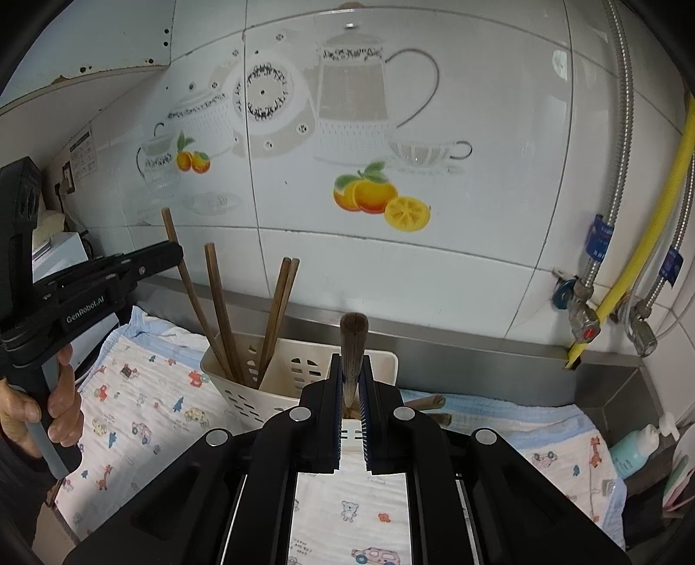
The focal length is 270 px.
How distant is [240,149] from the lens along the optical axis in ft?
0.832

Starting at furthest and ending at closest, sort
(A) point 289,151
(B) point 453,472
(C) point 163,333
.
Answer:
(C) point 163,333 → (A) point 289,151 → (B) point 453,472

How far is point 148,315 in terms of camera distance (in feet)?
1.570

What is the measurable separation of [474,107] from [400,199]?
0.120 meters

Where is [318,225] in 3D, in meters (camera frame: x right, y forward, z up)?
(-0.032, 0.290, 0.079)

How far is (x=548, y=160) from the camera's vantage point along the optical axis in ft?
0.577

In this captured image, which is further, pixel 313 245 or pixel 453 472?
pixel 313 245

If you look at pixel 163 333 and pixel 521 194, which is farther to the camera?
pixel 163 333

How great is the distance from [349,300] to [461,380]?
19.4 cm

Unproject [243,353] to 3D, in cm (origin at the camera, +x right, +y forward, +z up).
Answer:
(-12.2, 29.3, -6.7)

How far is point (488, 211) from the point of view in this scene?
228mm

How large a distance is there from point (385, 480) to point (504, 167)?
370 millimetres

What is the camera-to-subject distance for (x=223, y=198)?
29.7 cm

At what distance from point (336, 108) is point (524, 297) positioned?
11.53 inches

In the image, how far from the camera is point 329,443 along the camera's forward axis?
0.217ft

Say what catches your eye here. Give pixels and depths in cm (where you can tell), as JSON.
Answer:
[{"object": "soap bottle", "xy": [633, 447]}, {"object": "brown chopstick", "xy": [352, 337]}, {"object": "holder", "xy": [278, 377], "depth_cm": 29.2}, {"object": "yellow hose", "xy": [642, 243]}, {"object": "cartoon-print cloth", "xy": [143, 404], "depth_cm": 32.8}, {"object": "standing chopsticks", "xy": [217, 305], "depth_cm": 26.1}]

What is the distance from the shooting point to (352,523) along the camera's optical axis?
0.226 metres

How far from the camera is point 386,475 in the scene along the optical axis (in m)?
0.285
